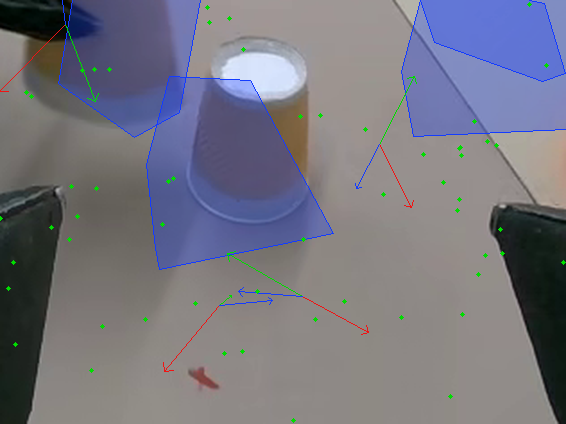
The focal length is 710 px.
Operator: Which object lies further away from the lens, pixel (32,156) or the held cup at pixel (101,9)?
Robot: pixel (32,156)
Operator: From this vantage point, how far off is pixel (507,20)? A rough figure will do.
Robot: 559 mm
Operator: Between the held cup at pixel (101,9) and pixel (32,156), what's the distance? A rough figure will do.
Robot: 115 mm
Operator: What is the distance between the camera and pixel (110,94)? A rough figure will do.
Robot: 372 mm
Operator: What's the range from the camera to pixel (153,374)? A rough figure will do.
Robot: 333 mm
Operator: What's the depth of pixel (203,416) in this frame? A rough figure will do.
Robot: 324 mm
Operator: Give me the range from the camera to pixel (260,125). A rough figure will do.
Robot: 355 mm
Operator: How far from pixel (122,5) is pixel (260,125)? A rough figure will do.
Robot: 90 mm
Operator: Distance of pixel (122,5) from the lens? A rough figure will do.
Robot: 337 mm
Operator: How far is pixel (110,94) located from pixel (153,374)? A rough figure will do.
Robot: 149 mm
